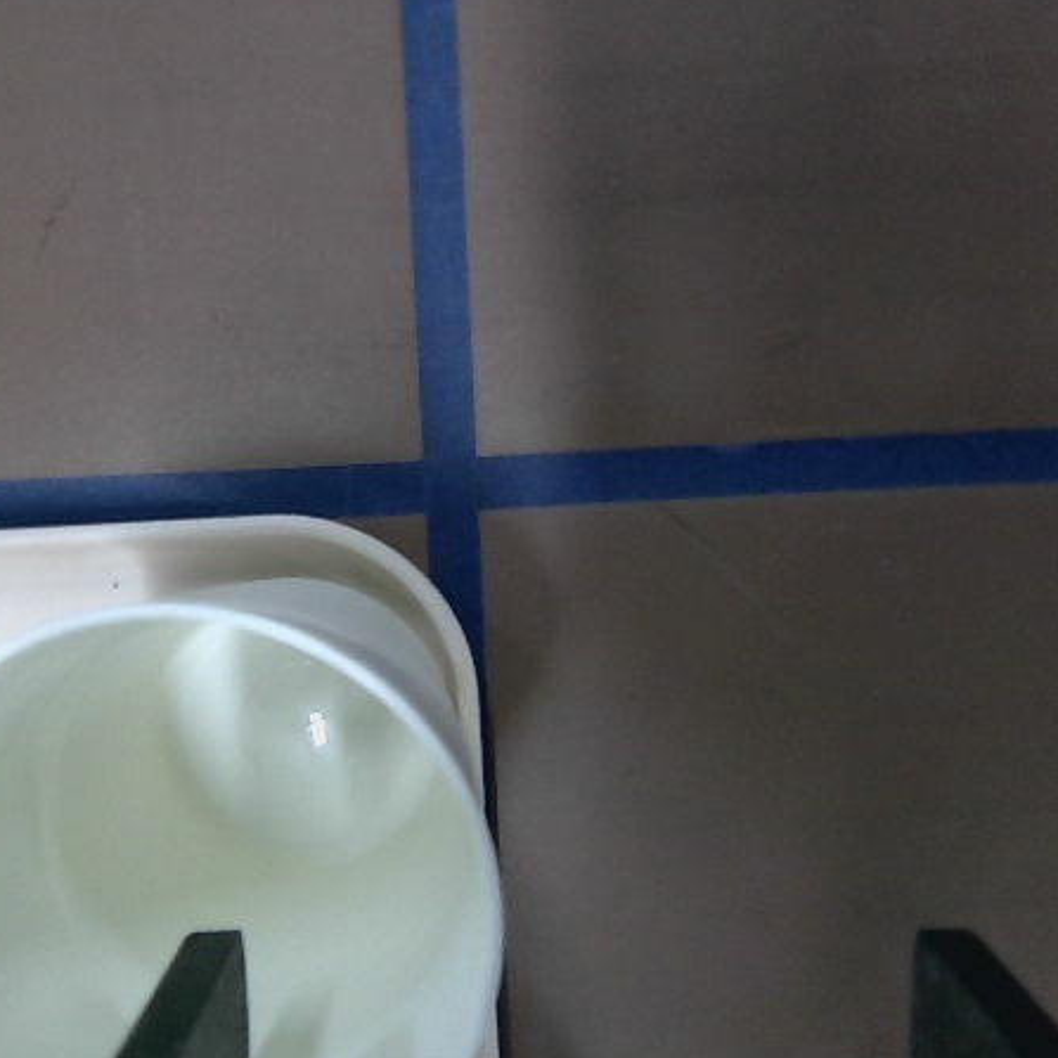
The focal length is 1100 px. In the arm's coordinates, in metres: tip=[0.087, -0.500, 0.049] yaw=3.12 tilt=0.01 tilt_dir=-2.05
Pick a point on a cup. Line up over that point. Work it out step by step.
Cup: at (228, 756)
Going straight down, the gripper lands at: (569, 825)
Gap right in the image ≈ -0.064 m
Gap up in the image ≈ 0.016 m
Image right, in the arm's axes = (cos(yaw), sin(yaw)) = (cos(3.12), sin(3.12)) = (-1.000, 0.022)
Image up, in the arm's axes = (-sin(yaw), cos(yaw)) = (-0.022, -1.000)
Move = gap right × image right + gap up × image up = -0.064 × (-1.000, 0.022) + 0.016 × (-0.022, -1.000) = (0.064, -0.017) m
Goal = tip + move = (0.087, -0.500) + (0.064, -0.017) = (0.151, -0.517) m
Distance to move = √(0.064² + (-0.017)²) = 0.066 m
Lined up already (within 0.02 m)? 0.066 ≥ 0.02, so no
